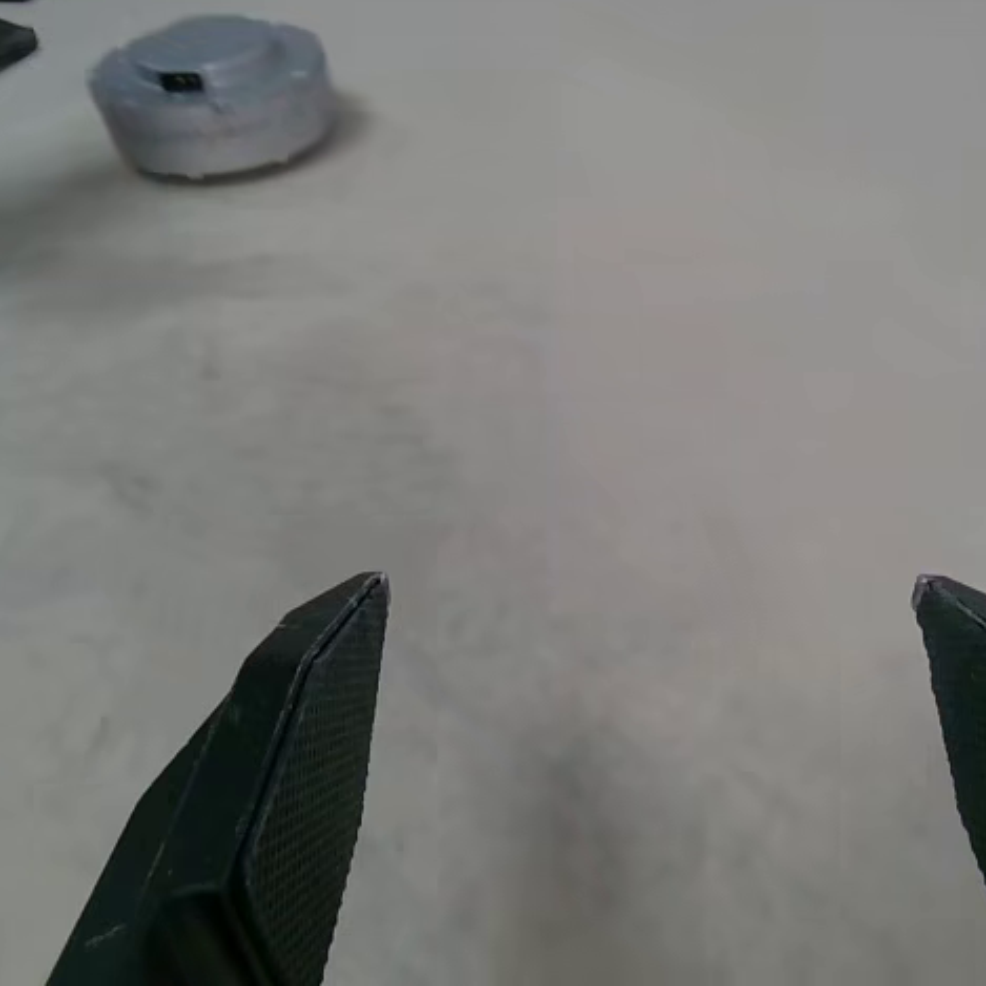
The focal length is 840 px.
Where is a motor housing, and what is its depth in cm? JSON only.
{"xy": [217, 93], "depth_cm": 29.9}
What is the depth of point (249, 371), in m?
0.247
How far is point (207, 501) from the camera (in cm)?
20.8
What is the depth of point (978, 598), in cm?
9.4
